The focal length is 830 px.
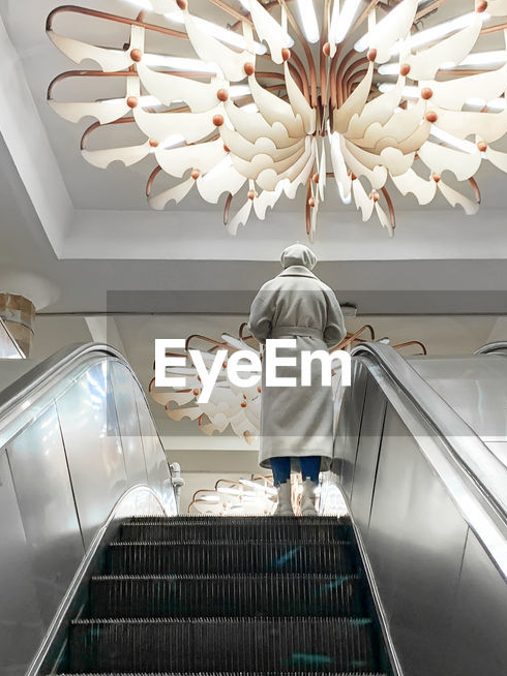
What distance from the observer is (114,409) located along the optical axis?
4.87 metres

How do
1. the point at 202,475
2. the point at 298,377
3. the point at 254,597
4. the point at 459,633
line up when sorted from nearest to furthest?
the point at 459,633
the point at 254,597
the point at 298,377
the point at 202,475

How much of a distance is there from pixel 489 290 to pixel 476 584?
7178 millimetres

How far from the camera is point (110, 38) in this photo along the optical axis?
6059mm

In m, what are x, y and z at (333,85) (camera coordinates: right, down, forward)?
(0.45, -1.43, 4.77)

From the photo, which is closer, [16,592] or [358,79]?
[16,592]

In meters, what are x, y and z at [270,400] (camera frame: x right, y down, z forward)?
(0.11, 0.42, 5.56)

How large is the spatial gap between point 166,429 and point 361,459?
1129cm

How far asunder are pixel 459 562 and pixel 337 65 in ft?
11.8

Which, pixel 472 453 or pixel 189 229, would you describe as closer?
pixel 472 453

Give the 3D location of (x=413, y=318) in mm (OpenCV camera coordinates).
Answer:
(2009, -235, 10491)

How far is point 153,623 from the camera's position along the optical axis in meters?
2.85

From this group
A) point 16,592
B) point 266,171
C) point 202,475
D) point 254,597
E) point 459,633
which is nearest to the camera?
point 459,633

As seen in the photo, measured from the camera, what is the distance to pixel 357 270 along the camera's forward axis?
8420mm

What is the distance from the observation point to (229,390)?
9.72 metres

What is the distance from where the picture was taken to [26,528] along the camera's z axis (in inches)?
106

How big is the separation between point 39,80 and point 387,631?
516 centimetres

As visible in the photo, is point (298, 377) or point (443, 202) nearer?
point (298, 377)

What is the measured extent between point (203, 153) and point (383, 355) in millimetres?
1586

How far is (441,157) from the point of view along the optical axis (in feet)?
15.0

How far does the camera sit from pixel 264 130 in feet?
13.6

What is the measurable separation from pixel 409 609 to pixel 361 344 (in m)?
2.27

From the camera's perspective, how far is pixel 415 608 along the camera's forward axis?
238cm
